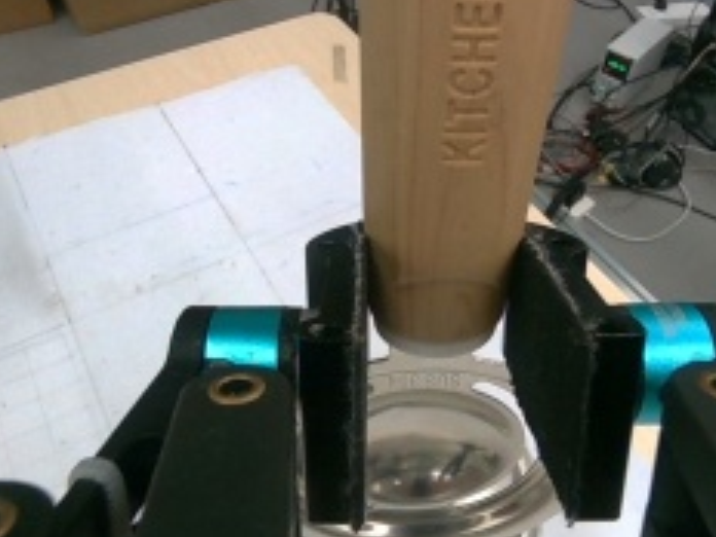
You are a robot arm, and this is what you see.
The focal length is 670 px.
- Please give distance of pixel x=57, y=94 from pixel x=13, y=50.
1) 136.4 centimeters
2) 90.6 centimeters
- 1
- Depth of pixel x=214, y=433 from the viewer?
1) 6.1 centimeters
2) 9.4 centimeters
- 1
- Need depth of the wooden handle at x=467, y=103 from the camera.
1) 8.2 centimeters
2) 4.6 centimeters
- 1
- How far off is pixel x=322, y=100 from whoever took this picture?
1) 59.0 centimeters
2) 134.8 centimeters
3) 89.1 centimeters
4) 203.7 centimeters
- 1
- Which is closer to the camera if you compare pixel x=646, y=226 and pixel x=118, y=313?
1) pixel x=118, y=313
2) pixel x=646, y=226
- 1
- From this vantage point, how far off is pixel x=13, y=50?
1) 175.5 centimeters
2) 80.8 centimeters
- 1
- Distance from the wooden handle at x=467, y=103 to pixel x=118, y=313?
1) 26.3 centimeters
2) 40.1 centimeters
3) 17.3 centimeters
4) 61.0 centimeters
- 2
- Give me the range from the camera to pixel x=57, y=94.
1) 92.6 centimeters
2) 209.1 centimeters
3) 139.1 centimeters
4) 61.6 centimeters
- 4
